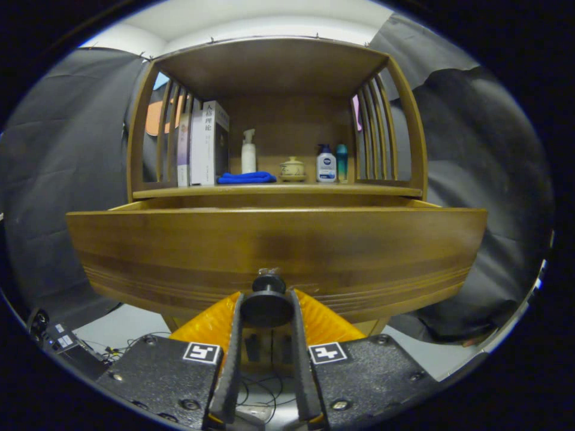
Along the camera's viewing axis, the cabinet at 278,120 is 572mm out.
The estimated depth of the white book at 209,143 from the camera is 428mm.
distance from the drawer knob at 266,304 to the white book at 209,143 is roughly 457mm
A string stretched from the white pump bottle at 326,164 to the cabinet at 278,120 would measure 238mm.
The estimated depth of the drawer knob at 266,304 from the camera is 109mm.
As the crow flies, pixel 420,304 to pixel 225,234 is 241mm.
